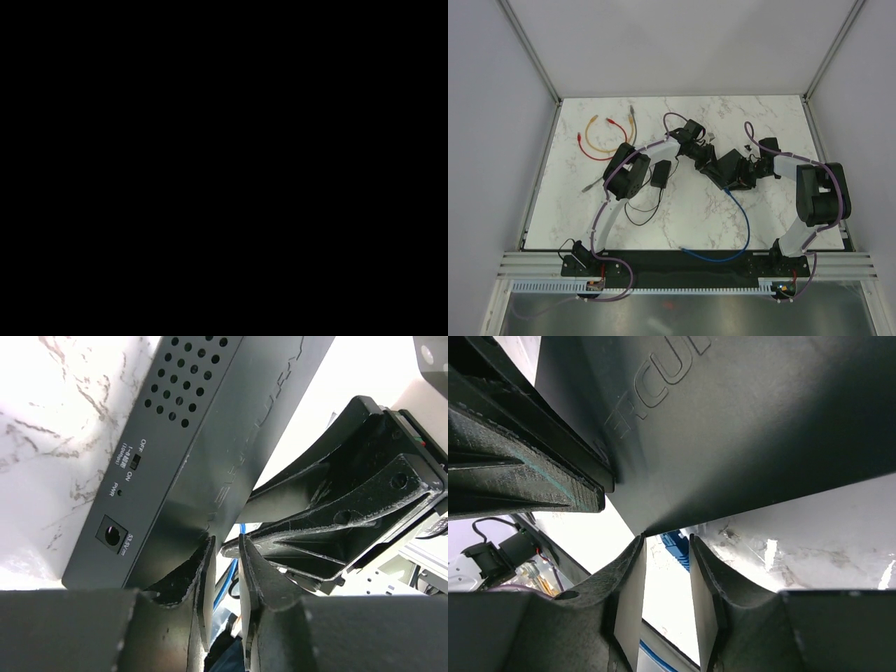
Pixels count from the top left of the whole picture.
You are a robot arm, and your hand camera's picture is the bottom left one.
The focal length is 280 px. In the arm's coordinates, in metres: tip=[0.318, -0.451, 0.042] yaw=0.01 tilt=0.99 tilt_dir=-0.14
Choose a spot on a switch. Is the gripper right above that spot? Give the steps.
Switch: pixel (210, 441)
Where the gripper would land: (216, 534)
Error right in the image: about 0.001 m
Error up in the image: about 0.069 m
Image right, in the arm's axes = (cos(yaw), sin(yaw)) = (cos(0.01), sin(0.01)) = (1.000, 0.010)
Image up, in the arm's axes = (-sin(yaw), cos(yaw)) = (-0.010, 1.000)
Move = error right * image right + error up * image up = 0.001 * (1.000, 0.010) + 0.069 * (-0.010, 1.000) = (0.000, 0.069) m
Goal = tip + move = (0.318, -0.451) + (0.000, 0.069) = (0.318, -0.382) m
Length of the move = sqrt(0.000^2 + 0.069^2) = 0.069 m
Lined up (within 0.02 m)? 0.069 >= 0.02, so no
